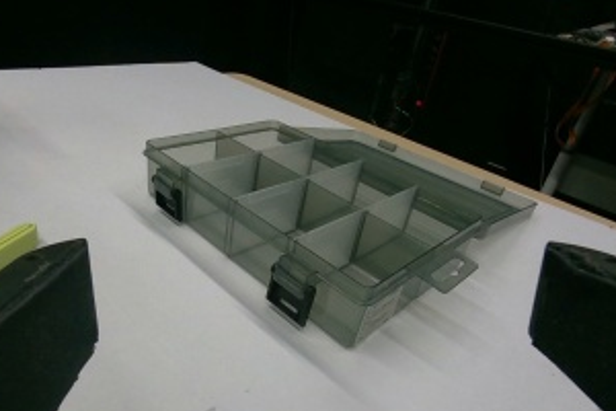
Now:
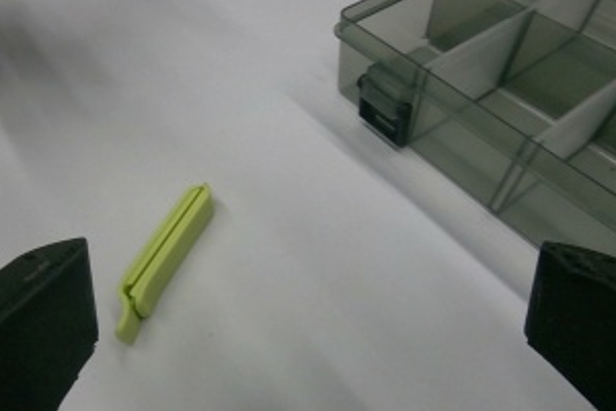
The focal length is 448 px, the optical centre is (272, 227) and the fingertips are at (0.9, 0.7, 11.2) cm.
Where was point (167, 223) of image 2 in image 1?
out of view
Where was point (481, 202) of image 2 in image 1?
[221, 251]
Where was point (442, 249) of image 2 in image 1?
[190, 273]
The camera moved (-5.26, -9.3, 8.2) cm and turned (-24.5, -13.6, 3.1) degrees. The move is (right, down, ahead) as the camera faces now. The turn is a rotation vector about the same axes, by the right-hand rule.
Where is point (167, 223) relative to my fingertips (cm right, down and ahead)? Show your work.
In image 1: out of view, so can't triangulate
Depth by eye ~ 17.0 cm
Right of the camera = (x - centre x) * depth / focal length = (167 - 272) * 17.0 / 448 = -4.0 cm
Down from the camera = (y - centre y) * depth / focal length = (223 - 227) * 17.0 / 448 = -0.2 cm
From the fingertips = (right, down, depth) - fingertips = (-4.0, -0.2, 17.0) - (0.9, 0.7, 11.2) = (-4.9, -0.9, 5.8) cm
Between the fingers? no
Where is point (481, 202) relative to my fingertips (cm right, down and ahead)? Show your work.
In image 1: (221, 251)
Lens distortion: small
Corrected for the turn = (221, 251) rotated by (24.5, 13.6, -3.1) degrees = (326, 50)
Parallax in x = 326 - 481 = -155 px
Pixels from centre = 326 - 272 = 54 px
Depth = (focal length * move right - pixels from centre * move ahead) / parallax = (448 * (-5.26) - 54 * 8.2) / (-155) = (-2356.48 - 442.8) / (-155) = -2799.28 / (-155) = 18.1 cm
Right of the camera = (x - centre x) * depth / focal length = (481 - 272) * 18.1 / 448 = 8.4 cm
Down from the camera = (y - centre y) * depth / focal length = (202 - 227) * 18.1 / 448 = -1.0 cm
From the fingertips = (right, down, depth) - fingertips = (8.4, -1.0, 18.1) - (0.9, 0.7, 11.2) = (7.5, -1.7, 6.9) cm
Between the fingers? no
